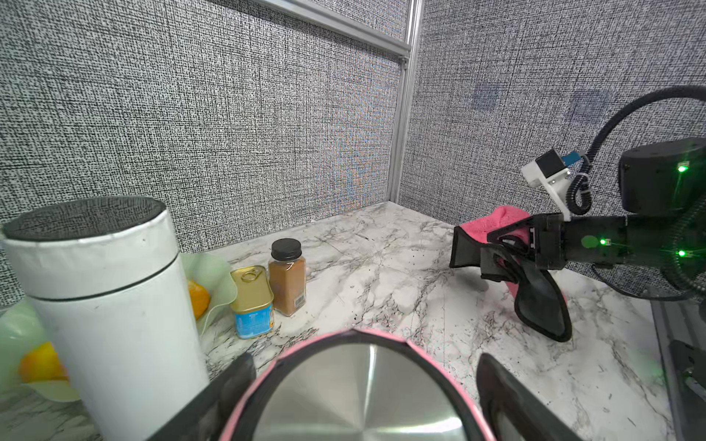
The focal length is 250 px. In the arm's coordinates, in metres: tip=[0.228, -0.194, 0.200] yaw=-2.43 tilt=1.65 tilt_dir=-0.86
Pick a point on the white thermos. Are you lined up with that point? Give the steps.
White thermos: pixel (107, 306)
Where the gripper would land if it went straight down: below the image
Error right in the image ≈ -0.129 m
Error up in the image ≈ 0.034 m
Image right, in the arm's axes = (cos(yaw), sin(yaw)) = (cos(-2.43), sin(-2.43)) = (-0.757, -0.653)
Image up, in the arm's axes = (-sin(yaw), cos(yaw)) = (0.653, -0.757)
Move = error right × image right + error up × image up = -0.129 × (-0.757, -0.653) + 0.034 × (0.653, -0.757) = (0.120, 0.058) m
New position = tip + move = (0.228, -0.194) + (0.120, 0.058) = (0.348, -0.136) m
Length of the move = √(0.120² + 0.058²) = 0.133 m
Lined up (within 0.02 m)? 0.133 ≥ 0.02, so no
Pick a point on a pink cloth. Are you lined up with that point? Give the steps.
Pink cloth: pixel (485, 225)
Where the gripper would land if it went straight down: below the image
Error right in the image ≈ 0.213 m
Error up in the image ≈ 0.309 m
Image right, in the arm's axes = (cos(yaw), sin(yaw)) = (cos(-2.43), sin(-2.43)) = (-0.757, -0.653)
Image up, in the arm's axes = (-sin(yaw), cos(yaw)) = (0.653, -0.757)
Move = error right × image right + error up × image up = 0.213 × (-0.757, -0.653) + 0.309 × (0.653, -0.757) = (0.041, -0.373) m
New position = tip + move = (0.228, -0.194) + (0.041, -0.373) = (0.269, -0.567) m
Length of the move = √(0.041² + (-0.373)²) = 0.375 m
Lined up (within 0.02 m)? 0.375 ≥ 0.02, so no
